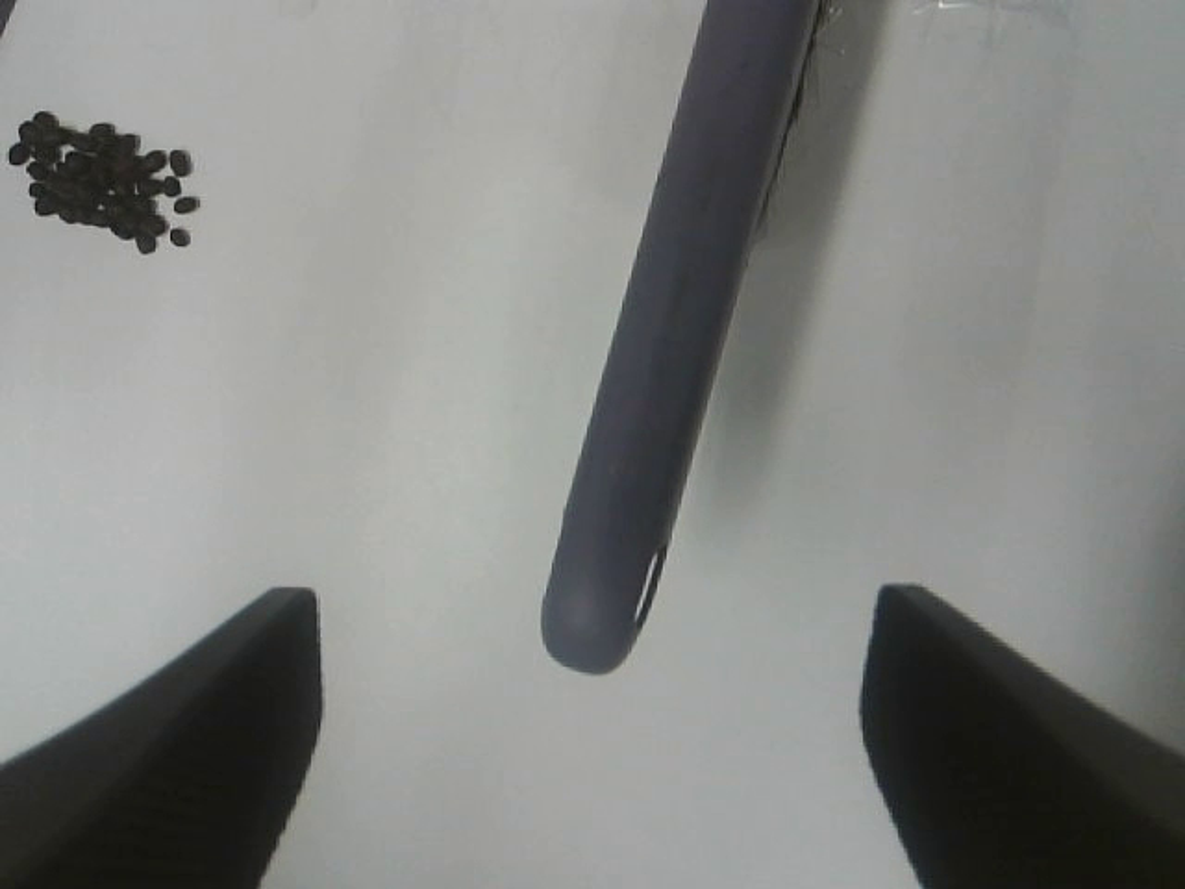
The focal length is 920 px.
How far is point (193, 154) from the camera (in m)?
0.372
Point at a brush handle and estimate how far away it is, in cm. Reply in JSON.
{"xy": [678, 354], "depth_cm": 22.4}
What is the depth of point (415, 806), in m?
0.370
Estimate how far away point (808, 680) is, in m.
0.350
